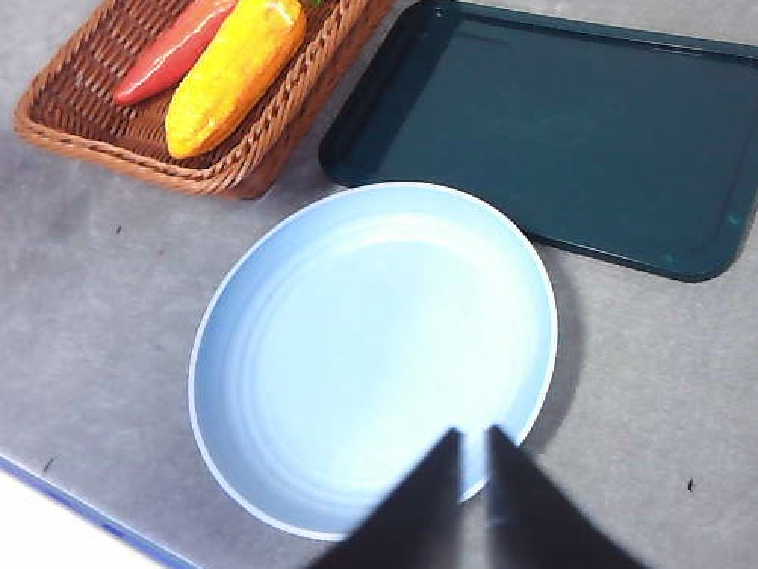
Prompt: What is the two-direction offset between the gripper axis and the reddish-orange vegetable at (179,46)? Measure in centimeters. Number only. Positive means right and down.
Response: -20.1, -5.3

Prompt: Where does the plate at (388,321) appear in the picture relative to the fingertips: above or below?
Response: above

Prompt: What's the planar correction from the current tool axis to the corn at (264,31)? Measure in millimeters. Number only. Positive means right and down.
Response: -134, -64

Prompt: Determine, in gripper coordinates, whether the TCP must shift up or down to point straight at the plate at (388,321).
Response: down

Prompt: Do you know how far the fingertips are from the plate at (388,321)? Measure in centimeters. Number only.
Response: 26.4

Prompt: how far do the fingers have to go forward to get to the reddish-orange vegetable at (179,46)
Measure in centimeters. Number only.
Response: 39.5

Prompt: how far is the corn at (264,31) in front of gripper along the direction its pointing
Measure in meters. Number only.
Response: 0.365

